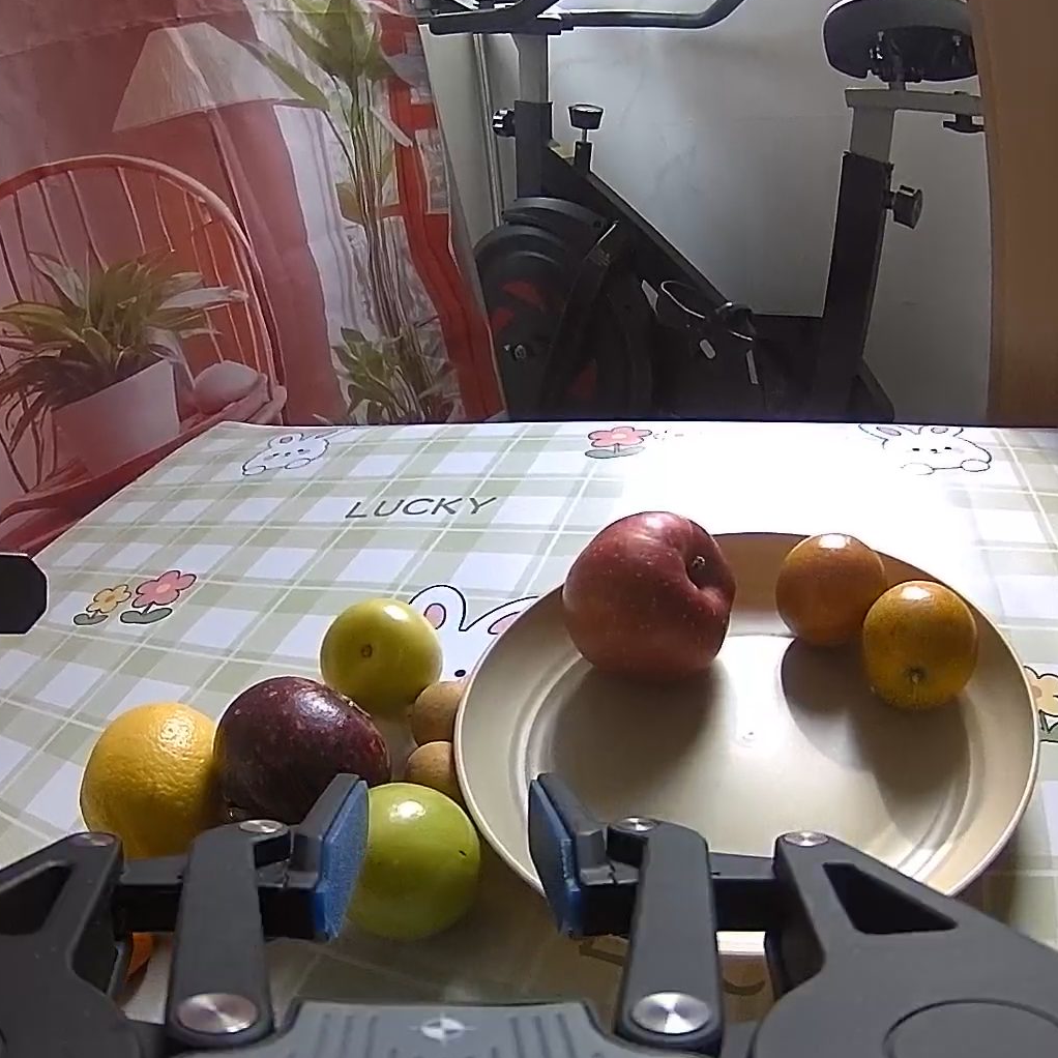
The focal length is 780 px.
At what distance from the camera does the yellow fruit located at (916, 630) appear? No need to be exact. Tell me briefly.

220 mm from the camera.

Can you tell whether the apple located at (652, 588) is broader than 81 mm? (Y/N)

N.

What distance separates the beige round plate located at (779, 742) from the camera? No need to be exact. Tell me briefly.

Around 243 mm.

